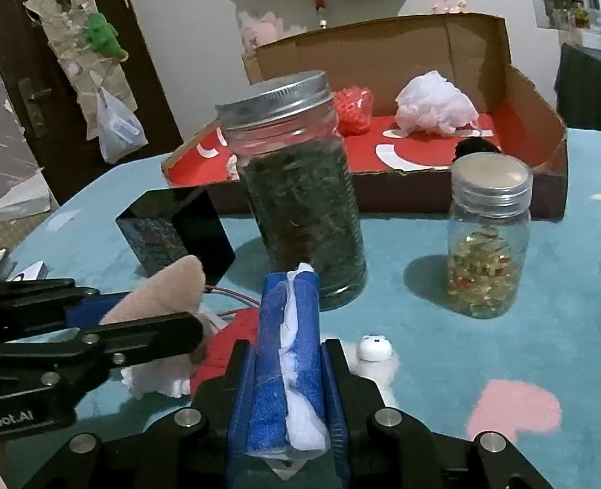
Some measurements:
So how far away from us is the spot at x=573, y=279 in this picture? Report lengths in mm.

159

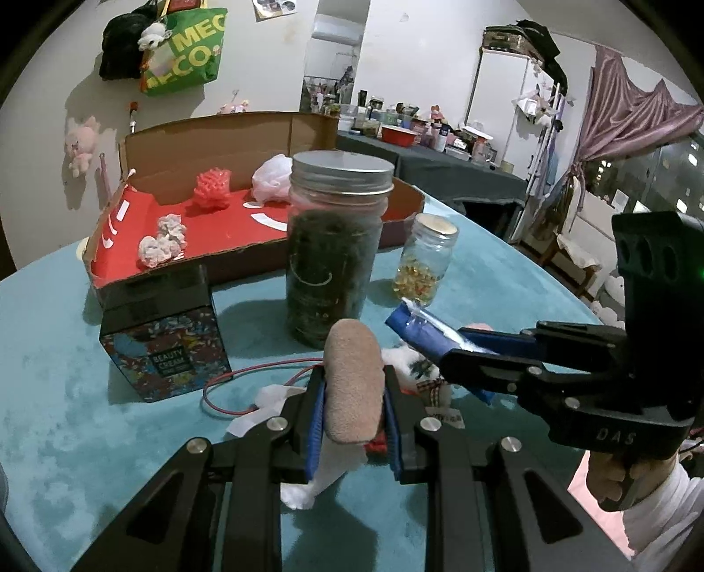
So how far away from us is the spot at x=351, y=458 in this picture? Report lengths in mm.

113

